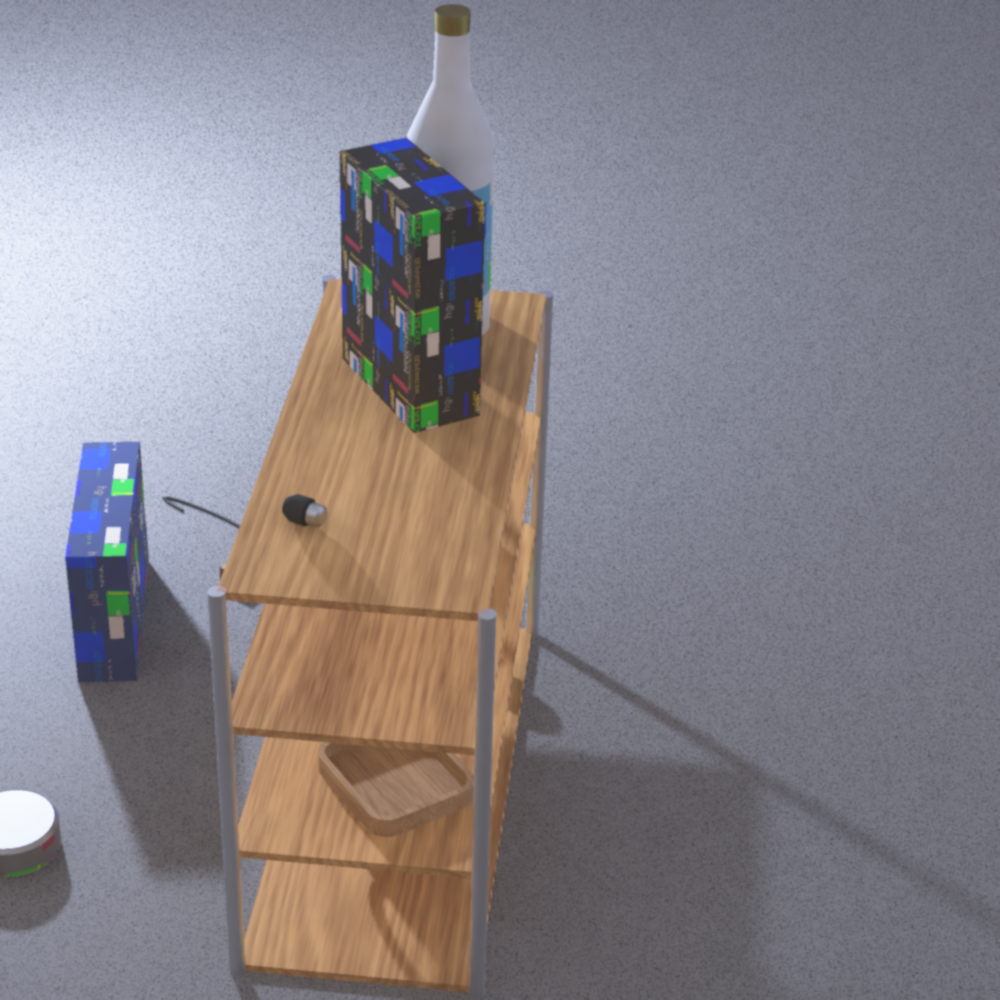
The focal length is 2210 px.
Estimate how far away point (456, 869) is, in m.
1.810
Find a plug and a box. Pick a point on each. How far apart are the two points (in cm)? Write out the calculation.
Plug: pixel (304, 511), depth ≈ 174.1 cm
Box: pixel (412, 282), depth ≈ 179.4 cm
Offset across the image ≈ 20.3 cm
Depth offset = 179.4 - 174.1 = 5.3 cm
Distance = √(offset across the image² + depth offset²) = √(20.3² + 5.3²) = 21.0 cm
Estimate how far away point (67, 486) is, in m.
2.517
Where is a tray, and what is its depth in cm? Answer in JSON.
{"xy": [395, 785], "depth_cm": 189.0}
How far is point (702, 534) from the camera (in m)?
2.469
